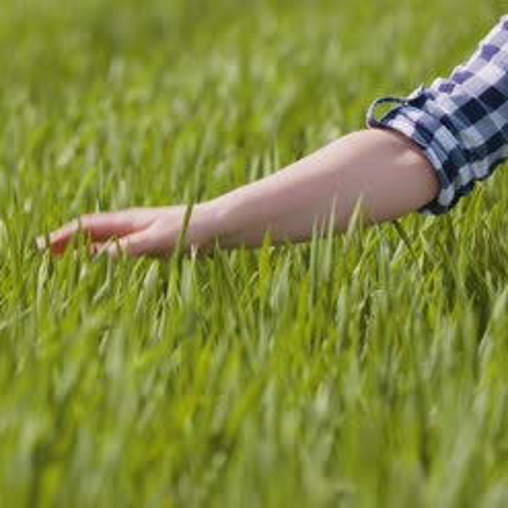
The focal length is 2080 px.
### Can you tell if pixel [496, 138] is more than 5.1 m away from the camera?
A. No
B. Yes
A

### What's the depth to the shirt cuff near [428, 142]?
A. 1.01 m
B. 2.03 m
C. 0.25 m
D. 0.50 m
B

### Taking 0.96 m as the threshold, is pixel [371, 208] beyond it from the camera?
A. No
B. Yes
B

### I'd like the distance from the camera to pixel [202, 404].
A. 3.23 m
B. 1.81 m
B

